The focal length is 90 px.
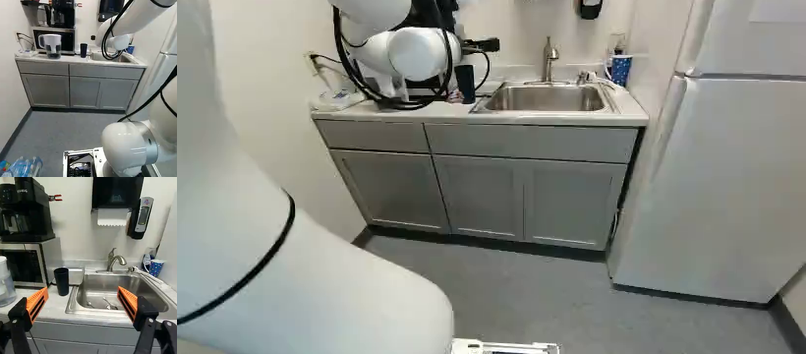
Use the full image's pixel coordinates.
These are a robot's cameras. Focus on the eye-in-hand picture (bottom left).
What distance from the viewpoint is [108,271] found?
854 millimetres

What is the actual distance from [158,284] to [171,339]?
77.4cm

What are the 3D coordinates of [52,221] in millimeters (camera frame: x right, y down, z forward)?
(-338, -409, 806)

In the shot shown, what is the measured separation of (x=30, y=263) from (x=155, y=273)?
3.254 feet

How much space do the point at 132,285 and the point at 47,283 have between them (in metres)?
0.742

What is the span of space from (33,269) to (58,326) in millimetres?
367

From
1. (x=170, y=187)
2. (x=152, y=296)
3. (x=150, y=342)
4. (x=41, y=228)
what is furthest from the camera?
(x=170, y=187)

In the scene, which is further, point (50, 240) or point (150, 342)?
point (50, 240)

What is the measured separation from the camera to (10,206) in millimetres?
490

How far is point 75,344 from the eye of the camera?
1.506 ft

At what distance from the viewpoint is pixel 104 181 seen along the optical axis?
525mm

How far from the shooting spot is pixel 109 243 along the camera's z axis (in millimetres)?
886

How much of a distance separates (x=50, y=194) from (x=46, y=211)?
0.260 metres

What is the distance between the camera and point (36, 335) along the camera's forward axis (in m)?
0.441

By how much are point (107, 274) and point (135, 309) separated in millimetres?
723

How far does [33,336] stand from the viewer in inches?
17.55

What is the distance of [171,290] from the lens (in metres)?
0.640

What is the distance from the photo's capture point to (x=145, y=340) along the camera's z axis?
0.277ft

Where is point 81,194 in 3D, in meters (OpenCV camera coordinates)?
(-0.061, -0.579, 0.737)

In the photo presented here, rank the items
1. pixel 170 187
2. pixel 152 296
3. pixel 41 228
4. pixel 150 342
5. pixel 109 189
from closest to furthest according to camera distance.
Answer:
pixel 150 342, pixel 109 189, pixel 41 228, pixel 152 296, pixel 170 187

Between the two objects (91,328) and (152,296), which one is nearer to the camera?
(91,328)

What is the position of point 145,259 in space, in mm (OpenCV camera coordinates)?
(528, -55, 869)

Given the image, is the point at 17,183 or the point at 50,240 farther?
the point at 50,240
